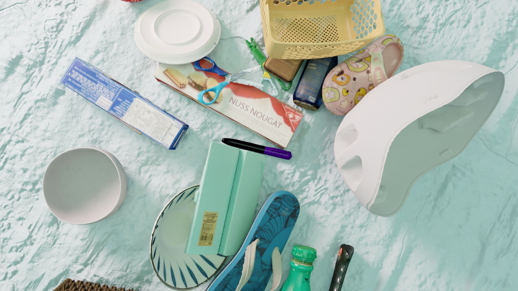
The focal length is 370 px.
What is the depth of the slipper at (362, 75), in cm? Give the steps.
Opposite edges: (324, 104), (401, 41)
True size across the line of sight ≈ 17.8 cm
Apparent size = √((401 − 324)² + (104 − 41)²) = 99 px
Depth = focal length × true size / apparent size = 370 × 17.8 / 99 = 66.5 cm
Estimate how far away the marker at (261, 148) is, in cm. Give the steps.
Opposite edges: (221, 140), (291, 156)
True size across the line of sight ≈ 13.4 cm
Apparent size = √((291 − 221)² + (156 − 140)²) = 72 px
Depth = focal length × true size / apparent size = 370 × 13.4 / 72 = 68.9 cm
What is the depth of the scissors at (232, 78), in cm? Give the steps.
Opposite edges: (194, 66), (259, 66)
True size across the line of sight ≈ 11.5 cm
Apparent size = 259 − 194 = 65 px
Depth = focal length × true size / apparent size = 370 × 11.5 / 65 = 65.5 cm
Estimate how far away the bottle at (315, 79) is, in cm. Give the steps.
Opposite edges: (327, 57), (306, 109)
True size across the line of sight ≈ 10.4 cm
Apparent size = √((327 − 306)² + (109 − 57)²) = 56 px
Depth = focal length × true size / apparent size = 370 × 10.4 / 56 = 68.7 cm
